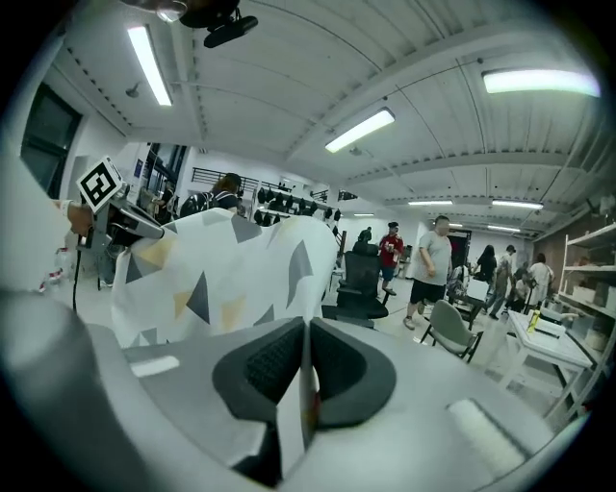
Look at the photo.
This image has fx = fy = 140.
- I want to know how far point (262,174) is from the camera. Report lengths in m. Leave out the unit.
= 7.57
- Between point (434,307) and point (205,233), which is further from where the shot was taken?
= point (434,307)
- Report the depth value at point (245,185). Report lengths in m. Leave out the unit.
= 7.37
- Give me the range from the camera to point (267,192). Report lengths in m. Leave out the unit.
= 2.56
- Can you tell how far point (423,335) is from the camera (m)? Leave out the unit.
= 1.08
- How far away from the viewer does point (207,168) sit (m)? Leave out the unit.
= 6.59
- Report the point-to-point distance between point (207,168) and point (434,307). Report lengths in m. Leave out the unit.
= 9.96
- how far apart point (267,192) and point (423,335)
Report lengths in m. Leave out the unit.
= 3.07
